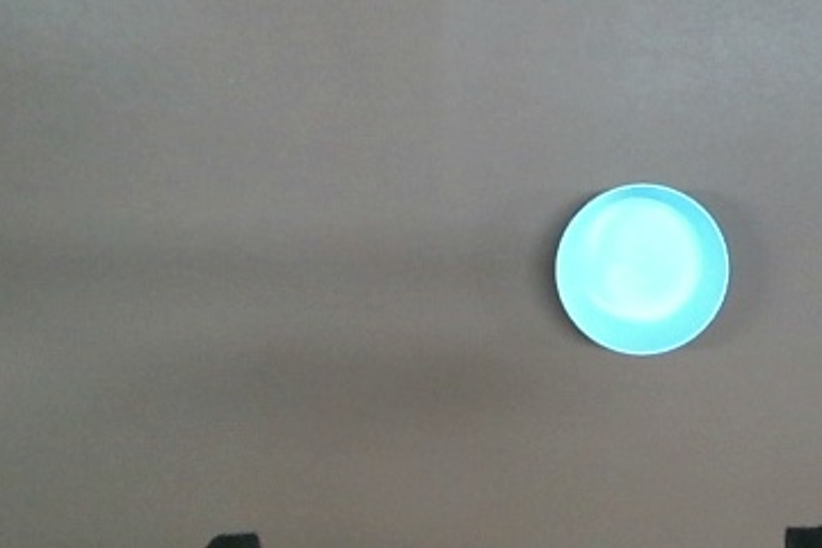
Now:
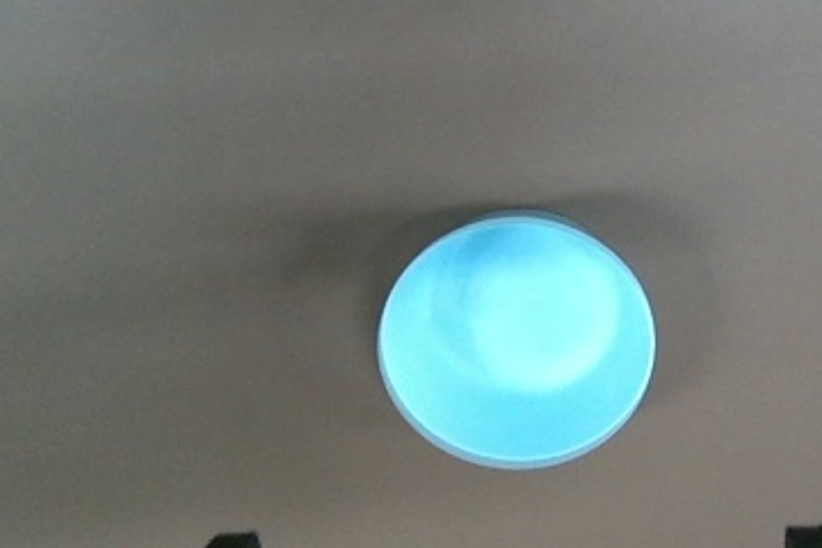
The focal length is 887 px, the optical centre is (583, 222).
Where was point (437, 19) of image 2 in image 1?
[609, 71]
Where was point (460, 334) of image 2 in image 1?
[596, 273]
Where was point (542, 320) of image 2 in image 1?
[650, 269]
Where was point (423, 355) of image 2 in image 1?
[574, 280]
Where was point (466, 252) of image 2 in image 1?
[608, 217]
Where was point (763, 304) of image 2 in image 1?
[793, 274]
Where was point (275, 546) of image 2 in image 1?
[440, 428]
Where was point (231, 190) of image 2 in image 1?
[465, 164]
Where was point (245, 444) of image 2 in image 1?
[436, 344]
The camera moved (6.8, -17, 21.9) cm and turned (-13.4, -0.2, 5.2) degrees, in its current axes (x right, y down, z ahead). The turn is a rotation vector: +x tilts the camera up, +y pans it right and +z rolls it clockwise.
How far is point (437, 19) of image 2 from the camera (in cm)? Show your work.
Match in image 1: (609, 71)
Lens distortion: small
With the camera's turn undone = (609, 71) rotated by (13.4, 0.2, -5.2) degrees = (589, -157)
Parallax in y = -157 - 19 = -176 px
Pixels from centre = -157 - 222 = -379 px
Depth = (focal length * move down - pixels from centre * move ahead) / parallax = (887 * (-17) - (-379) * 21.9) / (-176) = (-15079 - (-8300.1)) / (-176) = -6778.9 / (-176) = 38.5 cm
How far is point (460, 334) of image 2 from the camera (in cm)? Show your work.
Match in image 1: (596, 273)
Lens distortion: small
With the camera's turn undone = (596, 273) rotated by (13.4, 0.2, -5.2) degrees = (594, 63)
Parallax in y = 63 - 334 = -271 px
Pixels from centre = 63 - 222 = -159 px
Depth = (focal length * move down - pixels from centre * move ahead) / parallax = (887 * (-17) - (-159) * 21.9) / (-271) = (-15079 - (-3482.1)) / (-271) = -11596.9 / (-271) = 42.8 cm
